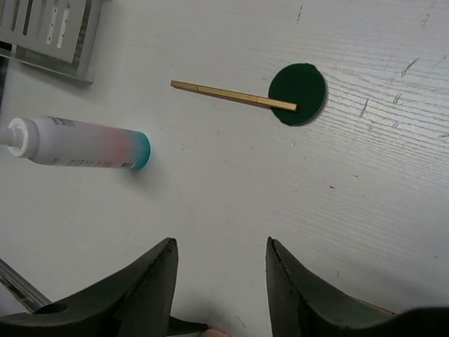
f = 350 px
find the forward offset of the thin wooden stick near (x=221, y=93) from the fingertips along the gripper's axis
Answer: 21.8 cm.
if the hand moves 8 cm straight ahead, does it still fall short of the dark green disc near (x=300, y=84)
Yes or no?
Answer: Yes.
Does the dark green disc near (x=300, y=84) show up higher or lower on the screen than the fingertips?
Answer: Higher.
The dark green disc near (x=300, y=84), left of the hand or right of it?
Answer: Right.
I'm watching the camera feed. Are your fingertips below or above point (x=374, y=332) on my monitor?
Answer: Above.
